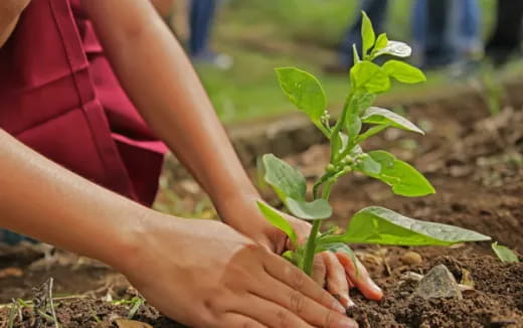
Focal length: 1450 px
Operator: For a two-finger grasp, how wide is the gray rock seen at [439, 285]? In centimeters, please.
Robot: Roughly 3.9 centimeters.
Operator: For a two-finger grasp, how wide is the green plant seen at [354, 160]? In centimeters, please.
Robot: Roughly 21.0 centimeters.
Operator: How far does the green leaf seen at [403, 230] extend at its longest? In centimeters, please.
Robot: Roughly 12.3 centimeters.
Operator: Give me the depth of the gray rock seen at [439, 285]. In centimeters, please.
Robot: Roughly 135.3 centimeters.
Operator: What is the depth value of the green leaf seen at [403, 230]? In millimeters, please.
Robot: Roughly 1255 millimeters.
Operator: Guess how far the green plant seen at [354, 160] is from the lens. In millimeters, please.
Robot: Roughly 1276 millimeters.
